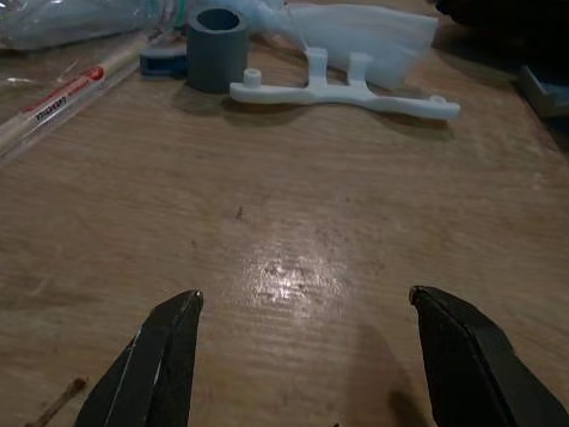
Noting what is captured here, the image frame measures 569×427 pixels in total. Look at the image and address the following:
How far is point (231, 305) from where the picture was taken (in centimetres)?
12.5

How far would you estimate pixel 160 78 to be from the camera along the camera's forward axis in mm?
227

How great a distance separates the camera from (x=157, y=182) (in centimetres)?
16.4

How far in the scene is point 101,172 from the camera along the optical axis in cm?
16.5

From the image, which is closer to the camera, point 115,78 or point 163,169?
point 163,169

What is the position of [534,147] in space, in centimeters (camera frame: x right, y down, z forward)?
(10.6, -2.8, 21.0)

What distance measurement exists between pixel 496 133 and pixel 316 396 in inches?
6.27

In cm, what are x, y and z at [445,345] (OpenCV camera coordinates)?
(3.2, 2.6, 9.5)

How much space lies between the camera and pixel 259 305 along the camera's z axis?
12.6 cm

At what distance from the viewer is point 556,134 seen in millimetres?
224

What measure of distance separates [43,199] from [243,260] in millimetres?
68

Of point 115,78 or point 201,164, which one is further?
point 115,78

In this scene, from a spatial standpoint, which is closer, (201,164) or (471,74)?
(201,164)

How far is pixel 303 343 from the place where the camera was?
0.118 meters

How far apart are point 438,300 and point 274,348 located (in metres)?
0.040

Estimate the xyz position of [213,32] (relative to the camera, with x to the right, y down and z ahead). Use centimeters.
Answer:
(-3.0, -7.5, 20.4)

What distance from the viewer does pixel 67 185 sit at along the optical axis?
6.18 inches

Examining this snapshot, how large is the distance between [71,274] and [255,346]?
0.054 metres

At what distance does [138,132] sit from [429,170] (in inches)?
4.42

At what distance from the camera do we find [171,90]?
8.58 inches

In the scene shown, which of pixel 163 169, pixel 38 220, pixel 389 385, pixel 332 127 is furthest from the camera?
pixel 332 127

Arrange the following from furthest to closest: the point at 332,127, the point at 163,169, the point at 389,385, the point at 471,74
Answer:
1. the point at 471,74
2. the point at 332,127
3. the point at 163,169
4. the point at 389,385

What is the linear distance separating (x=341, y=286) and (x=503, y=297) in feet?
0.153
